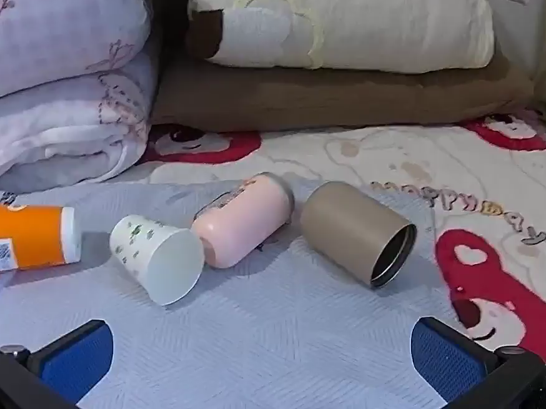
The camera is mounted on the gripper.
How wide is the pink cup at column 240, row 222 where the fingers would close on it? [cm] Looks like 5.4 cm.
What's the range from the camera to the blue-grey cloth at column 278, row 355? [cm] About 37.7 cm.
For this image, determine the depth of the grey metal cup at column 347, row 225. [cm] The grey metal cup at column 347, row 225 sits about 42.6 cm away.
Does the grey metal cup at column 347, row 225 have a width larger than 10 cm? No.
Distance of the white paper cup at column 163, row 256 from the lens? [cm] About 39.5 cm.
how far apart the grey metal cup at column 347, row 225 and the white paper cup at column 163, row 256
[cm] It comes to 16.8 cm.
